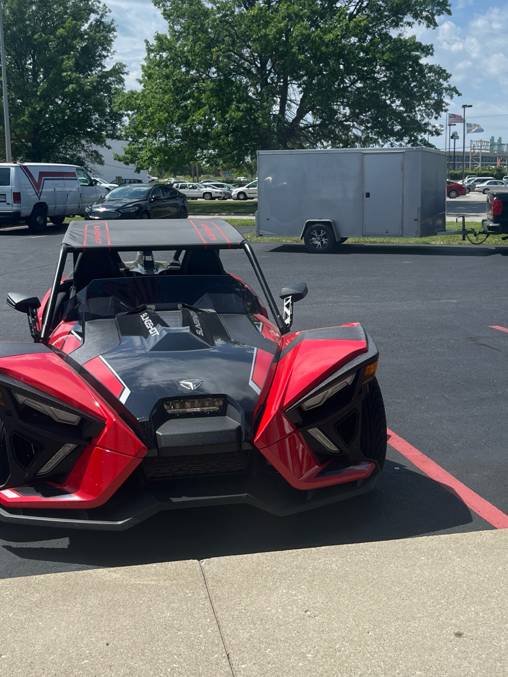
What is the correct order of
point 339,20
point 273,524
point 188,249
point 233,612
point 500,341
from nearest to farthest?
1. point 233,612
2. point 273,524
3. point 188,249
4. point 500,341
5. point 339,20

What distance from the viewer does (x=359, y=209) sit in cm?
1963

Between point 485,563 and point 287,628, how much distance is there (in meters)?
1.05

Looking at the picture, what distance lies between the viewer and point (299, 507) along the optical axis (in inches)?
152

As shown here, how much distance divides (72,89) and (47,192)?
1847 centimetres

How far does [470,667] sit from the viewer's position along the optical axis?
2892 millimetres

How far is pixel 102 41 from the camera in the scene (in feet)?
152

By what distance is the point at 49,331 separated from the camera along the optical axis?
5121 millimetres

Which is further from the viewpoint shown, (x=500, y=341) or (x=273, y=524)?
(x=500, y=341)

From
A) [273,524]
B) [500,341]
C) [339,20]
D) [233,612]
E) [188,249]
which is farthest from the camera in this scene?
[339,20]

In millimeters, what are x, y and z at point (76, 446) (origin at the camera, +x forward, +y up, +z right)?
(3726, -495, -818)

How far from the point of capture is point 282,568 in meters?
3.63

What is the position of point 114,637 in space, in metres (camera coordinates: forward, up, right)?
(3.11, -1.13, -0.53)

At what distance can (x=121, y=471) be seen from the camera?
3612mm

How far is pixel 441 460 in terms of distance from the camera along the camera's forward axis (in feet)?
17.0

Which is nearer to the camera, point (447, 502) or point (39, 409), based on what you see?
point (39, 409)

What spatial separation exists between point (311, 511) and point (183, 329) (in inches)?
48.7

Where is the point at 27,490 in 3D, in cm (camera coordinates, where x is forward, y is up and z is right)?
(378, -70, -106)

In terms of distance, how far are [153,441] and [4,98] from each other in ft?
116

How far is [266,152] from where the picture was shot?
65.7 feet

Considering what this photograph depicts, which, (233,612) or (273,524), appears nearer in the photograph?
(233,612)

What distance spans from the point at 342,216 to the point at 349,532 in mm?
16166

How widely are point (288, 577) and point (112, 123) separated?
150 feet
